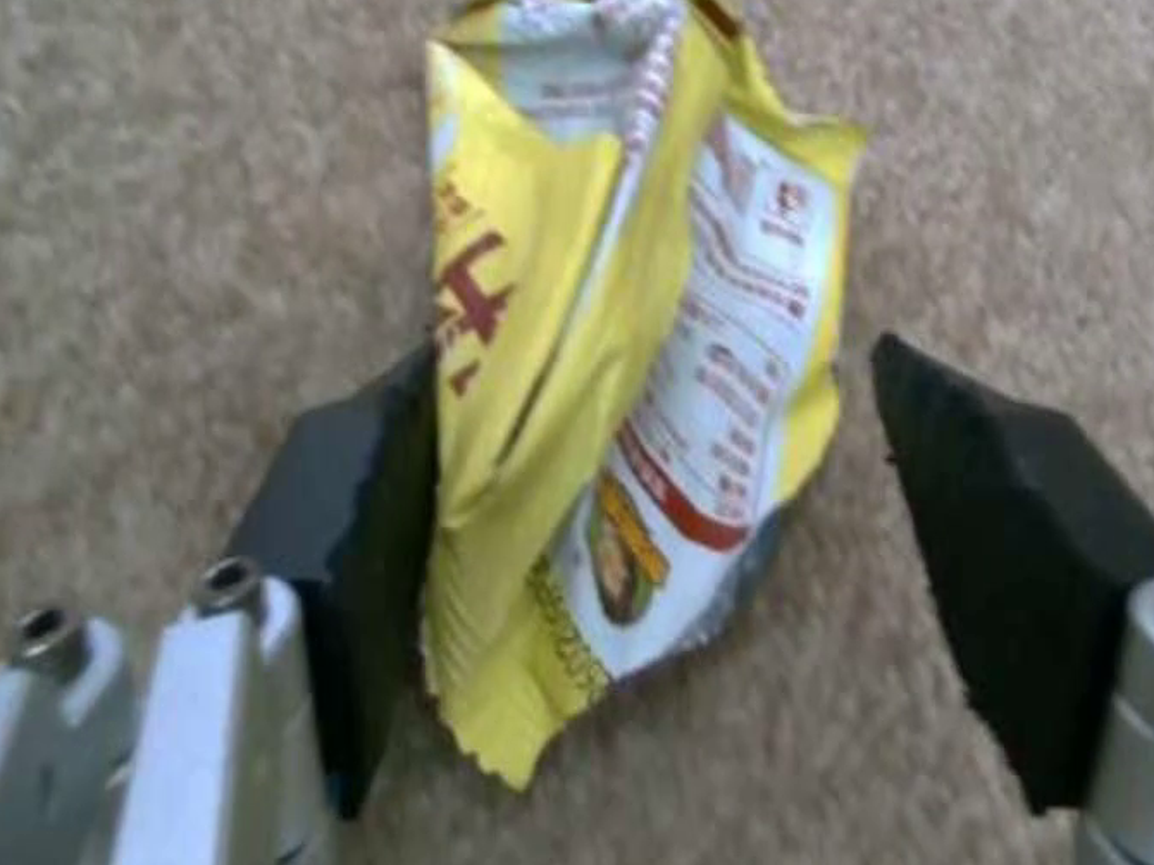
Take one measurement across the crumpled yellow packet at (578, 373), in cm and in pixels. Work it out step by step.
Physical span ~ 6.2 cm
Edge pixels: (435, 372), (835, 377)
Span in pixels = sqrt((835 - 435)**2 + (377 - 372)**2) = 400 px
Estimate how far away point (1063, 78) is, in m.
0.22
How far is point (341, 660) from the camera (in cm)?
8.0
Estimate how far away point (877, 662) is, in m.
0.13
